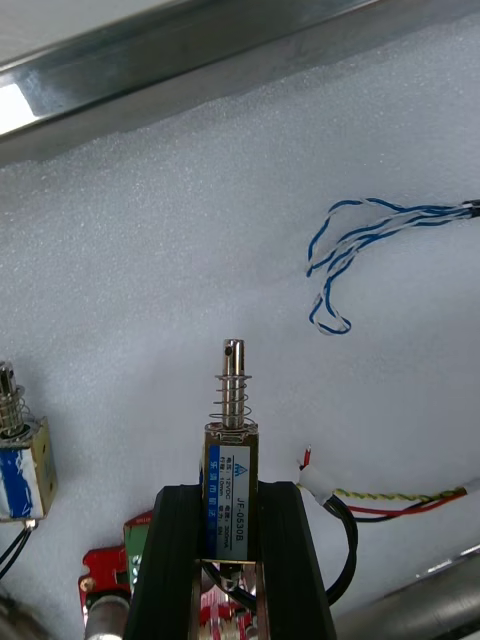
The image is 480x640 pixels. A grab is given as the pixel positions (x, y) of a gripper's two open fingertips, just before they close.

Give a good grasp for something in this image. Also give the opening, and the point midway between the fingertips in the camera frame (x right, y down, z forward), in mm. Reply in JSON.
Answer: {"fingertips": [[300, 522], [360, 474]], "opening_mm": 31, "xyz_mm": [40, 76, 158]}

